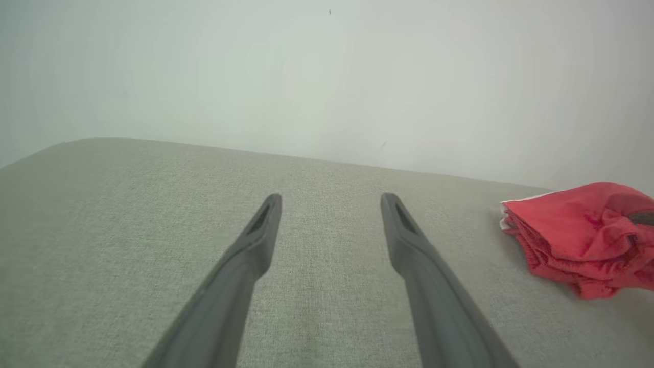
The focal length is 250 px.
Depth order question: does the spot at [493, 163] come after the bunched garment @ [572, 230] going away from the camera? Yes.
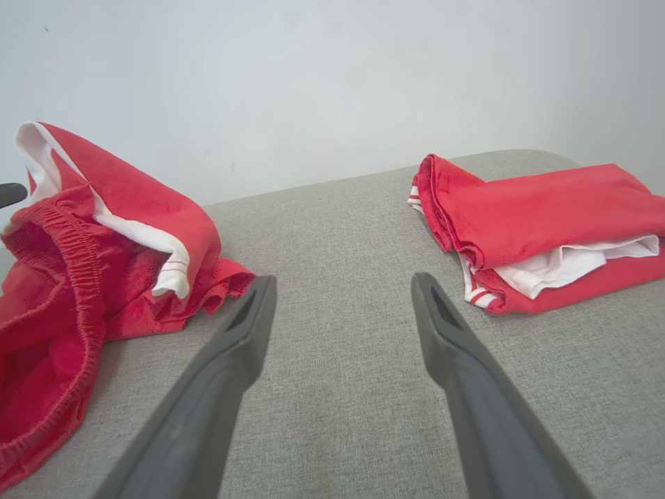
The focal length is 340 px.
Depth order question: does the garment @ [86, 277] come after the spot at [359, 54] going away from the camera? No.
